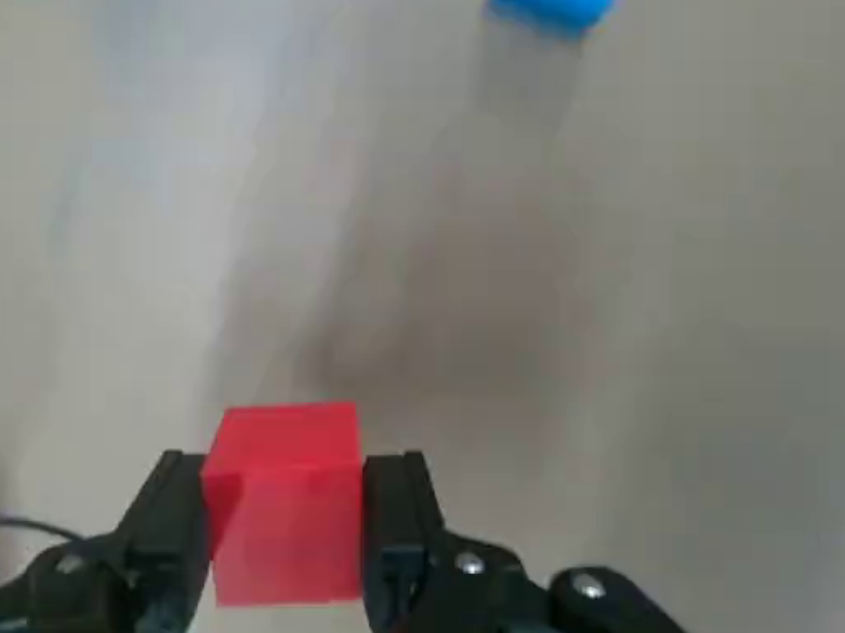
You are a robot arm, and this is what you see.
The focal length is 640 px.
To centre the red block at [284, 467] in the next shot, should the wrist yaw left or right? left
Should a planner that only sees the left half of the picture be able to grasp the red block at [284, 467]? yes
